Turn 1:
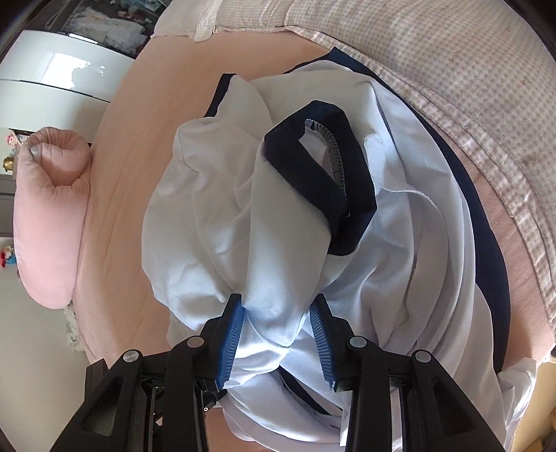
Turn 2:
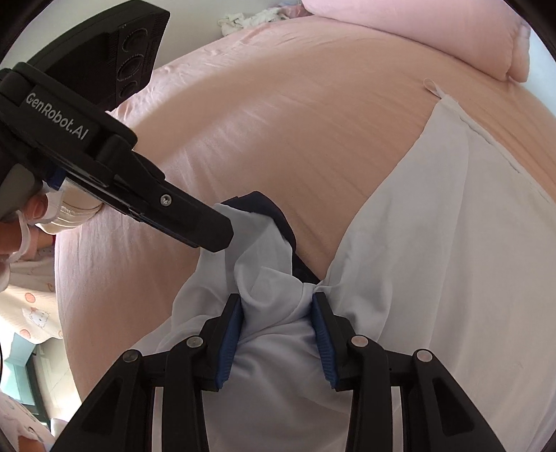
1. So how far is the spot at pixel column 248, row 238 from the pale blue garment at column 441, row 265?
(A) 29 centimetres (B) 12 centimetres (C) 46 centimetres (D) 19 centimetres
(B)
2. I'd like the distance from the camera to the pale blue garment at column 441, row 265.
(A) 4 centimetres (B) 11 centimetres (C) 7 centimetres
(B)
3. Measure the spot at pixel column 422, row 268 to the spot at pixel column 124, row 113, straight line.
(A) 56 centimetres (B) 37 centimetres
(A)
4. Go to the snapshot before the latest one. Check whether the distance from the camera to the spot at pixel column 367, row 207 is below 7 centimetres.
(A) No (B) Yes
(A)
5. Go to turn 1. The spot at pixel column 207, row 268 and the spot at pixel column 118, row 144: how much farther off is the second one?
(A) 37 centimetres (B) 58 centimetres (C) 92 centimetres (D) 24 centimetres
(D)
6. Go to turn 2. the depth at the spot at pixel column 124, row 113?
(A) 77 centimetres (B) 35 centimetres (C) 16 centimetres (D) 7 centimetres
(B)
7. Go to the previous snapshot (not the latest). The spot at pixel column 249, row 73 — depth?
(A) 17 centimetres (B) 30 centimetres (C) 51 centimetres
(A)
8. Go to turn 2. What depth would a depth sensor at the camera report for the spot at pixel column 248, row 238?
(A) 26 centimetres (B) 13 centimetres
(B)
